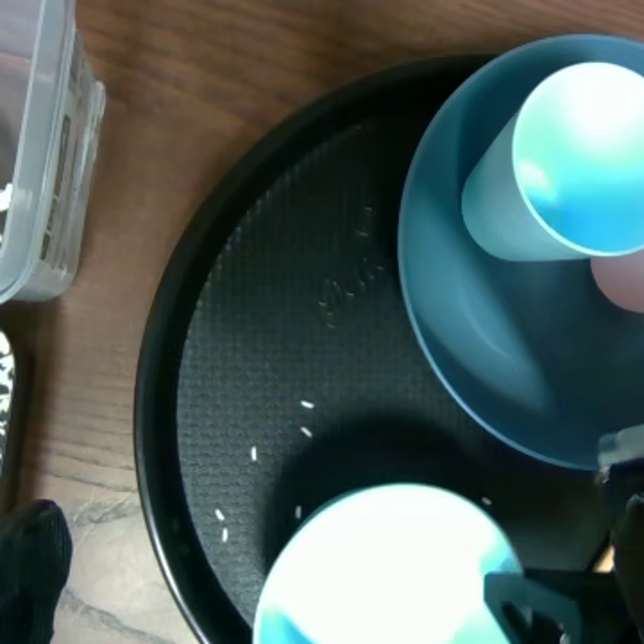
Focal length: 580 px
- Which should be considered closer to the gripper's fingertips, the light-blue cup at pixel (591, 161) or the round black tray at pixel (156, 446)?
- the round black tray
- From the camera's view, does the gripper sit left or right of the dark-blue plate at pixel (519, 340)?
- left
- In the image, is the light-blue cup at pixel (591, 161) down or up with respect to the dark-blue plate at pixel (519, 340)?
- up
